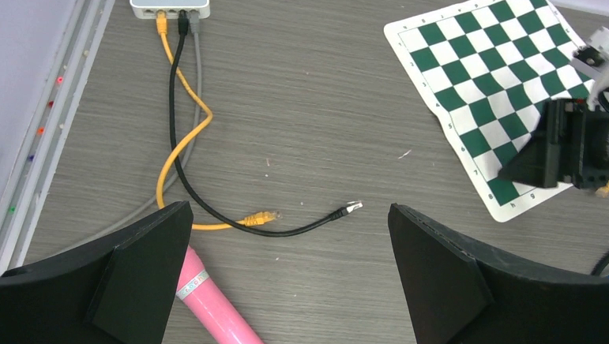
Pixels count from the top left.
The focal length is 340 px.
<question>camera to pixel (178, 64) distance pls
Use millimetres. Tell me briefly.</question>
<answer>Pixel (178, 64) has a depth from the camera of 451 millimetres.</answer>
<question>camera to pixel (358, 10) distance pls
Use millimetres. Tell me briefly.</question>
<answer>Pixel (358, 10) has a depth from the camera of 530 millimetres.</answer>
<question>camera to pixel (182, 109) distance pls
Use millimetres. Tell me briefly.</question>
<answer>Pixel (182, 109) has a depth from the camera of 433 millimetres.</answer>
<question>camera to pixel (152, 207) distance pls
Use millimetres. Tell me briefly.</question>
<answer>Pixel (152, 207) has a depth from the camera of 392 millimetres.</answer>
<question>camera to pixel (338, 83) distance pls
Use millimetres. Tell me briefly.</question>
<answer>Pixel (338, 83) has a depth from the camera of 484 millimetres.</answer>
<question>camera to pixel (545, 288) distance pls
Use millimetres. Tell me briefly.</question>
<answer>Pixel (545, 288) has a depth from the camera of 58 millimetres.</answer>
